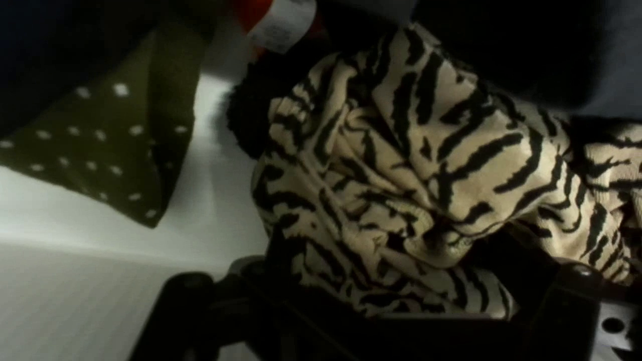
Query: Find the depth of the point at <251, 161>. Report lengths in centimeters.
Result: 18.9cm.
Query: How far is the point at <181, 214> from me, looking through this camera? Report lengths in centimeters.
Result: 19.5cm.
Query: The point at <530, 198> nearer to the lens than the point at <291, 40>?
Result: Yes.
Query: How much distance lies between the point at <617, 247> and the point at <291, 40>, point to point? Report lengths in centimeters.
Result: 15.4cm.
